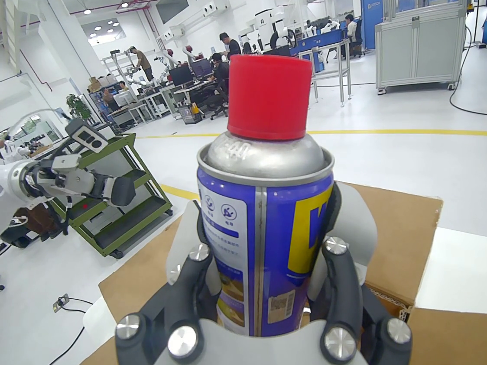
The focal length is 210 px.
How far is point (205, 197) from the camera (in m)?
0.084
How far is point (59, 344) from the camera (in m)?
1.088
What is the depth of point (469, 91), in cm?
219.4
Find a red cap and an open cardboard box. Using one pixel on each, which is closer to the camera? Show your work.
Red cap: at (269, 98), depth ≈ 7.3 cm
Open cardboard box: at (390, 223), depth ≈ 24.4 cm
Compare the depths: 7.3 < 24.4
Closer: red cap
